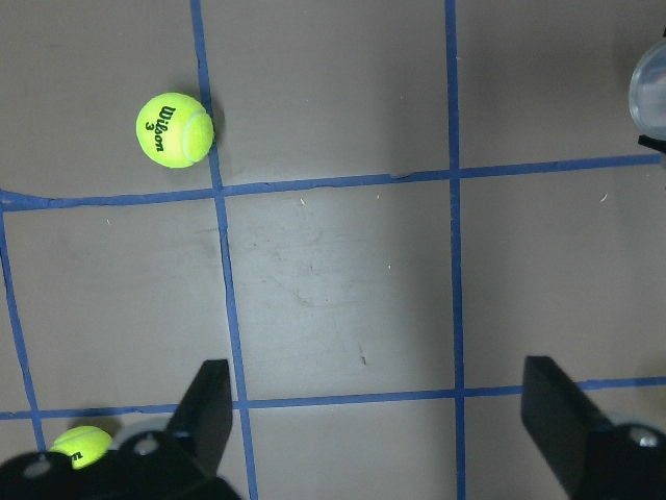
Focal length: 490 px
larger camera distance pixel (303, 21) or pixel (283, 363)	pixel (283, 363)
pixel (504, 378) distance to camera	52.7 cm
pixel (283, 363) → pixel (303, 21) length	34.6 cm
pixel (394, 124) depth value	47.4 cm
